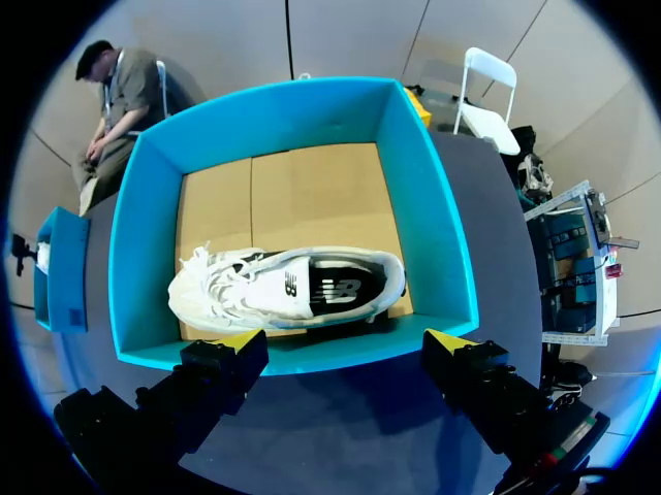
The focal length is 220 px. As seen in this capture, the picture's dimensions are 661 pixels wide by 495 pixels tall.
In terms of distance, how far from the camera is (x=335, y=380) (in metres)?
0.263

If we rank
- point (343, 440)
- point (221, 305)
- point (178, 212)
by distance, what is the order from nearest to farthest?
1. point (221, 305)
2. point (343, 440)
3. point (178, 212)

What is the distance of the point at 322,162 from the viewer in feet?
1.056

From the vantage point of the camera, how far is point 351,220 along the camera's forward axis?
1.009 ft

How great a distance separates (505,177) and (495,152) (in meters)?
0.072

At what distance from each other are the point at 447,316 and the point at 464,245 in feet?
0.253

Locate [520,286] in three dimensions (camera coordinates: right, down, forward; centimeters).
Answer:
(33.7, 6.3, 31.6)

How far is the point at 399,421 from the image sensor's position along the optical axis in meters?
0.253

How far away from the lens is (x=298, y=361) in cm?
14.6

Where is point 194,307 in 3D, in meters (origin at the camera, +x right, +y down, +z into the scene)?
(-0.165, 0.060, 0.193)

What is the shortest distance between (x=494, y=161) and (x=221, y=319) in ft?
1.863

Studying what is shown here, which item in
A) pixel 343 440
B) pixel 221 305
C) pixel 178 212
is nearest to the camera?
pixel 221 305

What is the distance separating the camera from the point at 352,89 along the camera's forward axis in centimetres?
21.8

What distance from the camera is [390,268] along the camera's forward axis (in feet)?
0.584

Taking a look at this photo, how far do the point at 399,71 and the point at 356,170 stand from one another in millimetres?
1536

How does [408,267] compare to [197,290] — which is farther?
[408,267]

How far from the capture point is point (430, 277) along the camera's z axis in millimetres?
231

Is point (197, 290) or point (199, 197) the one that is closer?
point (197, 290)

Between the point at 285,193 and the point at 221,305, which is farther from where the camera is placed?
the point at 285,193

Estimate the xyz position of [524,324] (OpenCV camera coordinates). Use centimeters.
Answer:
(34.9, 13.8, 30.0)

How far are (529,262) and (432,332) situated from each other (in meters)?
0.407

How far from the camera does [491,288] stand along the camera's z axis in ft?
1.016

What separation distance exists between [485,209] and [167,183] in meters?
0.559
